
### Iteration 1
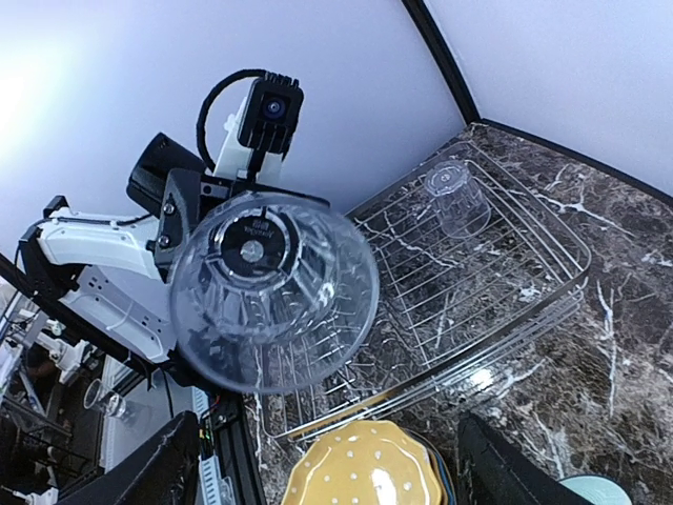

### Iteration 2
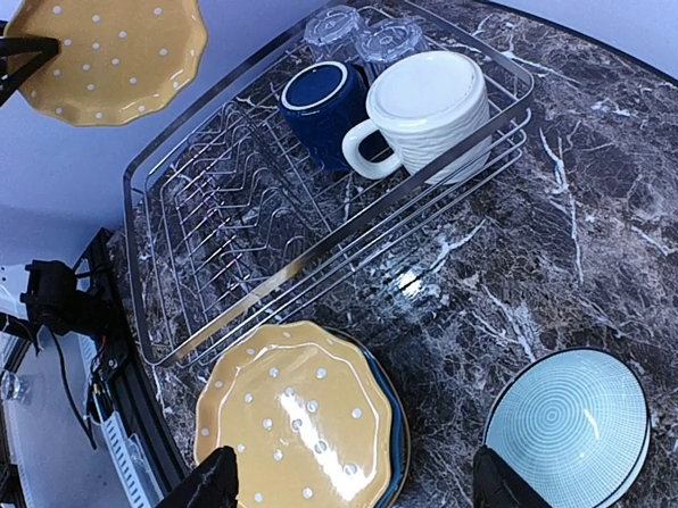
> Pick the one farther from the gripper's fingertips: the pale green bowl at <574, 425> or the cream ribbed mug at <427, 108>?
The cream ribbed mug
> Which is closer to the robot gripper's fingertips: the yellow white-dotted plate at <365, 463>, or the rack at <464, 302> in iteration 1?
The yellow white-dotted plate
